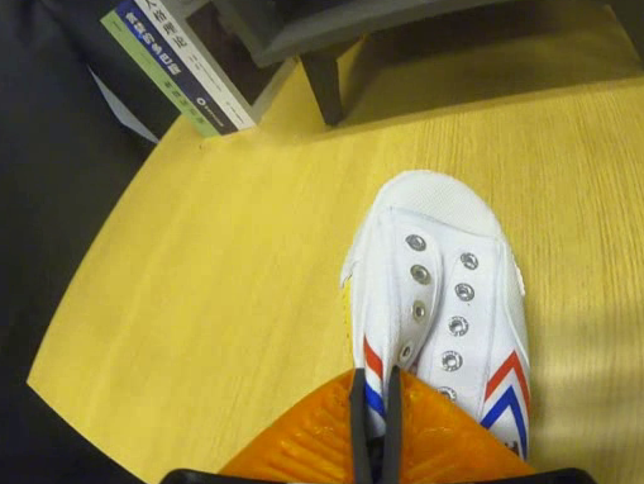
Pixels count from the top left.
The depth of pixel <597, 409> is 17 centimetres.
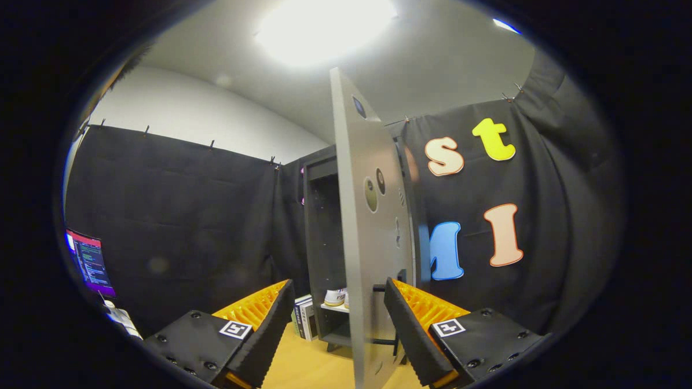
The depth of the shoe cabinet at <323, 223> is 68 centimetres.
